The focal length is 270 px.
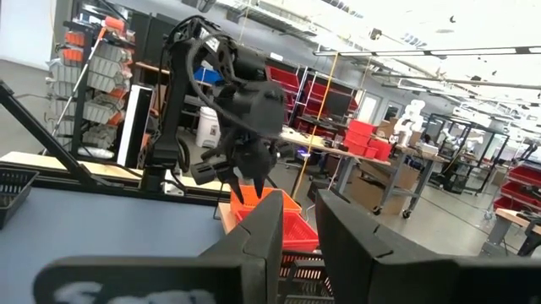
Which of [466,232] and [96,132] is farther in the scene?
[466,232]

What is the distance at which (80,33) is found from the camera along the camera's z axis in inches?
81.70

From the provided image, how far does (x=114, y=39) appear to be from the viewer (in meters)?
2.322

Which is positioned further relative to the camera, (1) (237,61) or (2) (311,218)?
(2) (311,218)

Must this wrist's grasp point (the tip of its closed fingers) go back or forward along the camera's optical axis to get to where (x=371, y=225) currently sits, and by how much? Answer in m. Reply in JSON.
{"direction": "back", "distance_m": 0.037}

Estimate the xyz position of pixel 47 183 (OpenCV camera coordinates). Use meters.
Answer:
(-0.503, 0.068, 0.607)

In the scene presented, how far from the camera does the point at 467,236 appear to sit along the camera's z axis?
359.5 centimetres

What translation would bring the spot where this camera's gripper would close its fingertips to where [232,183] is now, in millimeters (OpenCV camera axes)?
(-78, 35, 372)

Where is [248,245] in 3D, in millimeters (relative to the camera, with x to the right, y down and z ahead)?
(-5, 21, 62)

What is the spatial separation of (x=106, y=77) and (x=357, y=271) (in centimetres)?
262.4

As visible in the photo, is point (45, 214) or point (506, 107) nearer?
point (45, 214)

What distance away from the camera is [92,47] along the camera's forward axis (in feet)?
6.881

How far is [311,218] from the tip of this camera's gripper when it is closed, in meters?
2.812

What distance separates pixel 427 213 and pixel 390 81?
7.739 ft

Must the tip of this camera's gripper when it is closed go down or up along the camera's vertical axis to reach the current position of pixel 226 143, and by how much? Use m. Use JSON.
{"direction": "up", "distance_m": 0.034}

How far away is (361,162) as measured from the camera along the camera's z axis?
12.404 ft

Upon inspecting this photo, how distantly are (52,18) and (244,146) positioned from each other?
4874 mm

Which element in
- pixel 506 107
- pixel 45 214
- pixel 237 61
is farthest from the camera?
pixel 506 107

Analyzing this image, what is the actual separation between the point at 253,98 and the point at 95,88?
94.08 inches

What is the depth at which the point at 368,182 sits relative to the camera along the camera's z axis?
359.9 centimetres

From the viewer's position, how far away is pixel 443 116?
15.828ft

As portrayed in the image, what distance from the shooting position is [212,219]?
0.690m

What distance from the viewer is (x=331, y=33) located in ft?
15.159

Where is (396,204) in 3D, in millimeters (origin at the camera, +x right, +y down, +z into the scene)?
(1614, 662, 3496)

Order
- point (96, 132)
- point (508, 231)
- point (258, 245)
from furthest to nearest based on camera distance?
point (96, 132), point (508, 231), point (258, 245)

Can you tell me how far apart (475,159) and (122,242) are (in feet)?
18.703

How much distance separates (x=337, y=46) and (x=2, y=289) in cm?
511.8
